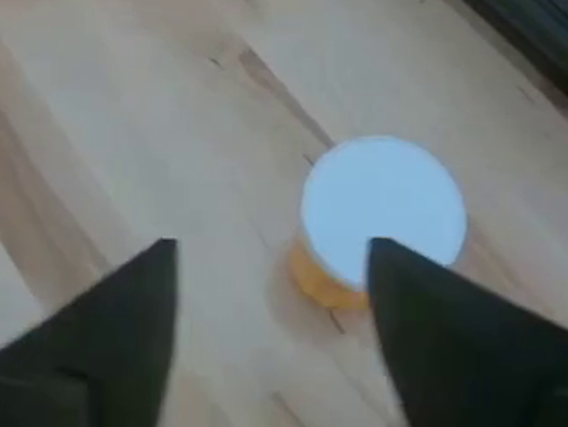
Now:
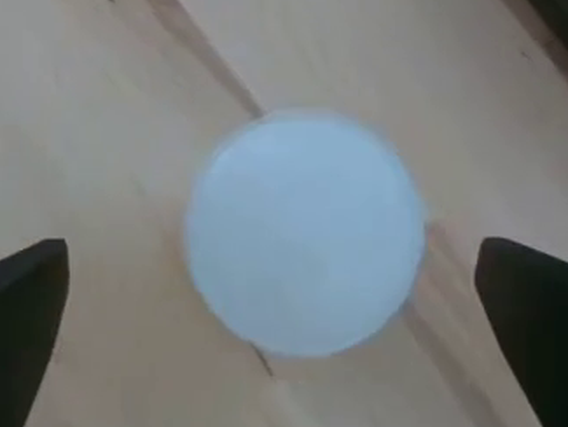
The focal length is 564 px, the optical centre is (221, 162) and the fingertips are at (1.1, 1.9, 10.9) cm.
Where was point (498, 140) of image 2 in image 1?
[515, 160]
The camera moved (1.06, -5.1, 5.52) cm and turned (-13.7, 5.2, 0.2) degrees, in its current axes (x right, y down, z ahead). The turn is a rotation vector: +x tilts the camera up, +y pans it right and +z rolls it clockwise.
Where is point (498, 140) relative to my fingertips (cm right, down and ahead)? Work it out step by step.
In image 1: (515, 160)
Lens distortion: small
With the camera's turn undone = (515, 160) rotated by (13.7, -5.2, -0.2) degrees = (460, 24)
Disparity in y = 24 - 140 = -116 px
Pixels from centre = 24 - 162 = -138 px
Depth = (focal length * move down - pixels from centre * move ahead) / disparity = (564 * (-5.1) - (-138) * 5.52) / (-116) = (-2876.4 - (-761.76)) / (-116) = -2114.64 / (-116) = 18.2 cm
Right of the camera = (x - centre x) * depth / focal length = (498 - 221) * 18.2 / 564 = 8.9 cm
Down from the camera = (y - centre y) * depth / focal length = (140 - 162) * 18.2 / 564 = -0.7 cm
Offset = (right, down, depth) - fingertips = (8.9, -0.7, 18.2) - (1.1, 1.9, 10.9) = (7.8, -2.6, 7.3) cm
Between the fingers? no
